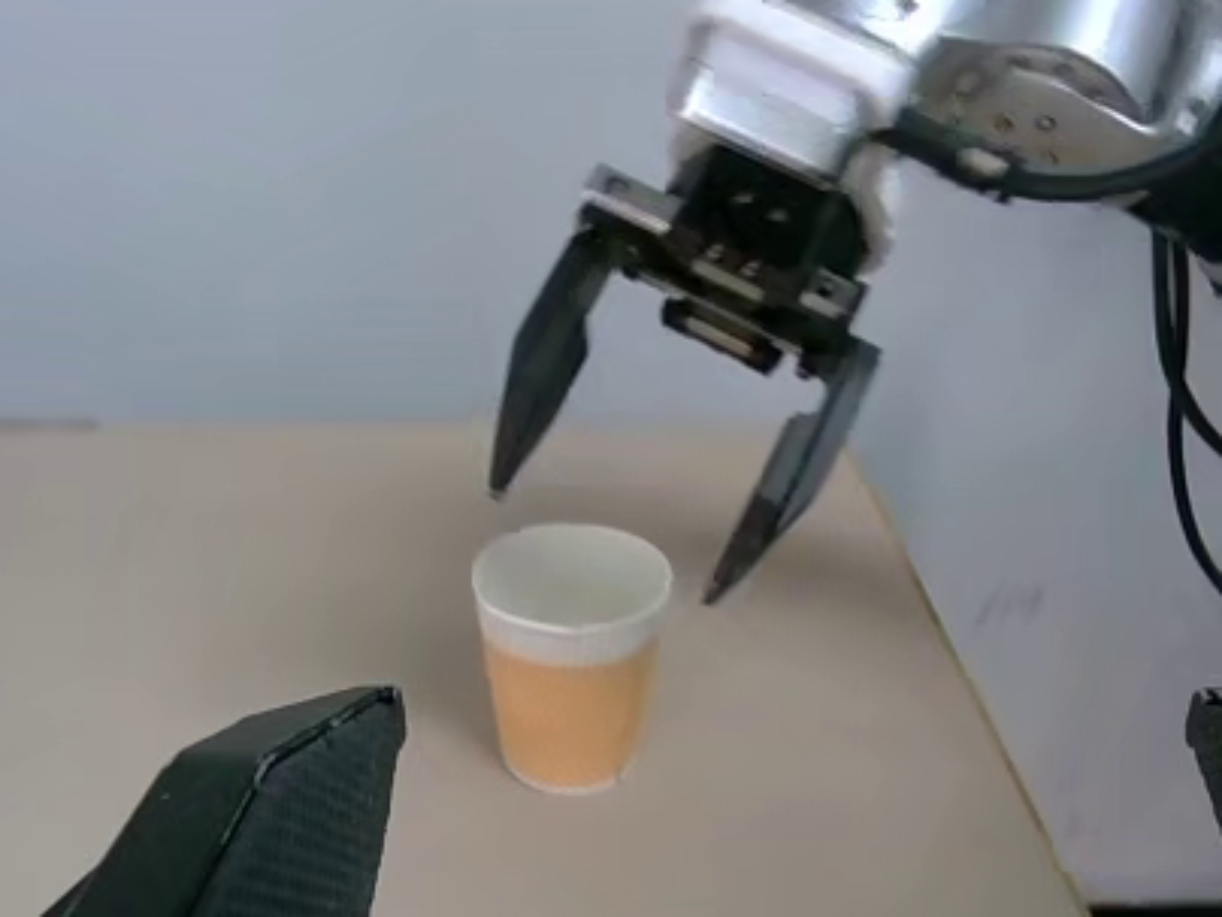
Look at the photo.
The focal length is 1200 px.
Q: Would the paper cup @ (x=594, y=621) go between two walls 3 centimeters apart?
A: No
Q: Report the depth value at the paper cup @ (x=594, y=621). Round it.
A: 46 centimeters
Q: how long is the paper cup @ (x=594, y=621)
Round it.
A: 10 centimeters
